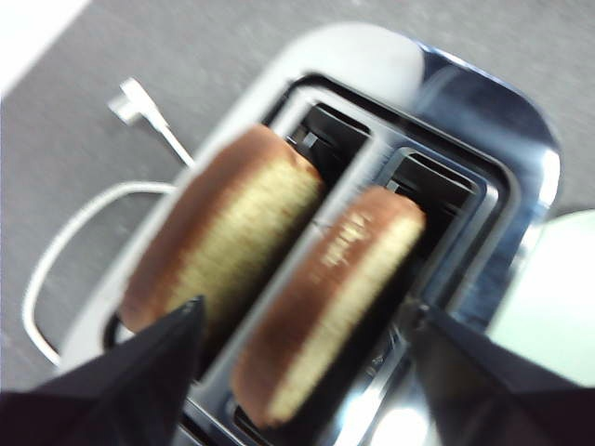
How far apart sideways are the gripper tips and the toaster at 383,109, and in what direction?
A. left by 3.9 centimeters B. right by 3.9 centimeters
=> B
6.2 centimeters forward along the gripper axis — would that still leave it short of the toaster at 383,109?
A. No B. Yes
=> B
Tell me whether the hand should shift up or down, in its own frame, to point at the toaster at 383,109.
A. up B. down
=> A
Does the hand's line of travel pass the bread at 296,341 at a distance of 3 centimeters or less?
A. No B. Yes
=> B
